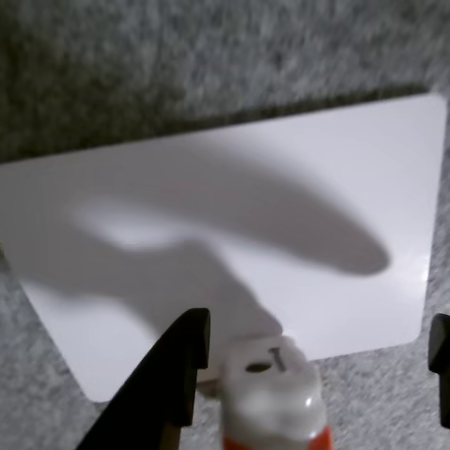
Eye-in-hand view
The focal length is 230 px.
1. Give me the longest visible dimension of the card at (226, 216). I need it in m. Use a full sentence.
The longest measurement of the card at (226, 216) is around 0.185 m.
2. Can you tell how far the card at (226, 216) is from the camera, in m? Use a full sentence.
The depth of the card at (226, 216) is 0.096 m.
